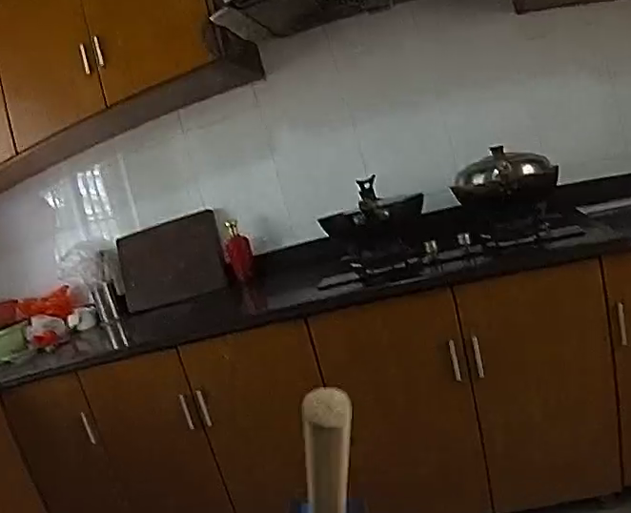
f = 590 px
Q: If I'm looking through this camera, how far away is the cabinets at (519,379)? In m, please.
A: about 1.378 m
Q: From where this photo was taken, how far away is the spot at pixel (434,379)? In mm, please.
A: about 1427 mm
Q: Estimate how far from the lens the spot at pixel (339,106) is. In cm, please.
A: about 194.0 cm
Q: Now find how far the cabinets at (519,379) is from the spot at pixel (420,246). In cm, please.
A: about 45.5 cm
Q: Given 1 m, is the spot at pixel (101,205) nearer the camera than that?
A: no
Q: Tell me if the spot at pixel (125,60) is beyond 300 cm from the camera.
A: no
